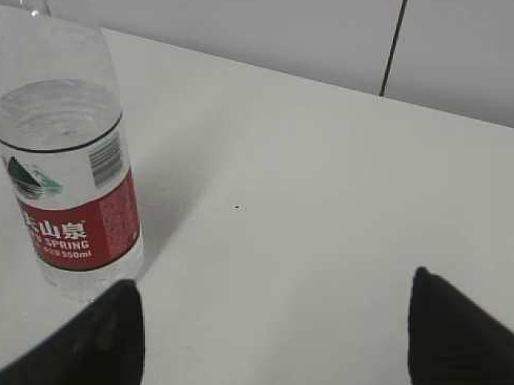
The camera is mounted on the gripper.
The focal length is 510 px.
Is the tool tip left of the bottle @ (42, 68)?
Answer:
No.
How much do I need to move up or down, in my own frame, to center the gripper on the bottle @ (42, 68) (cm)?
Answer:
Up by 3.2 cm.
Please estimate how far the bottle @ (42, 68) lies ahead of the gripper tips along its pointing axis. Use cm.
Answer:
13.6 cm.
